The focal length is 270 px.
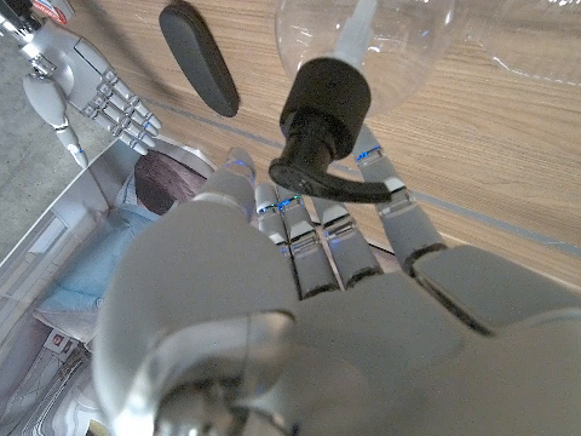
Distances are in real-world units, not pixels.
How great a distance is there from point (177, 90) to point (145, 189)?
0.347 meters

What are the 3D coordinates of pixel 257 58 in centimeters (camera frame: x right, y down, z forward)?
(-4.3, -18.3, 34.0)

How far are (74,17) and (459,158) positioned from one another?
0.642 m

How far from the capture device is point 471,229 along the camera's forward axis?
45.5 centimetres

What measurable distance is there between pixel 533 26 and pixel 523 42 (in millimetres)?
12

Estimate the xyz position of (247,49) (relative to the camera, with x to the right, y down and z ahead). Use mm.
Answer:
(-54, -191, 334)

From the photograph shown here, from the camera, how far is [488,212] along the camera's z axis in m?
0.395

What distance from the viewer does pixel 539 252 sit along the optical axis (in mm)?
423

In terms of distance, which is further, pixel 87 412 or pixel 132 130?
pixel 87 412

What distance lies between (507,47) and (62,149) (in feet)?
3.623

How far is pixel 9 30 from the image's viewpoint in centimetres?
32.5

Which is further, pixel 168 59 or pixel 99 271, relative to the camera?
pixel 99 271

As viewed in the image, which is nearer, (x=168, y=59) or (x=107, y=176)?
(x=168, y=59)

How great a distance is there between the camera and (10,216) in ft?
2.506

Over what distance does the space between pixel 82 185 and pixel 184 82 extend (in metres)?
0.578

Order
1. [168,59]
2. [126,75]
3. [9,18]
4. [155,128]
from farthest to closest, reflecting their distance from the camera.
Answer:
[126,75] → [155,128] → [168,59] → [9,18]

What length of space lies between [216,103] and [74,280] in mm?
635

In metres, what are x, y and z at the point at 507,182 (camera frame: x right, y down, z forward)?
(0.247, -0.037, 0.331)

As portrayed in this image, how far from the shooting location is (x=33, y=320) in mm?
678

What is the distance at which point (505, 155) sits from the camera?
0.300m

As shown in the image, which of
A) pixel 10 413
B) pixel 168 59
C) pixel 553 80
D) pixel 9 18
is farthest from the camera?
pixel 10 413

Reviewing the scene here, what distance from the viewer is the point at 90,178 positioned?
0.804 meters

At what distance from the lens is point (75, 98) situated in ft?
1.286
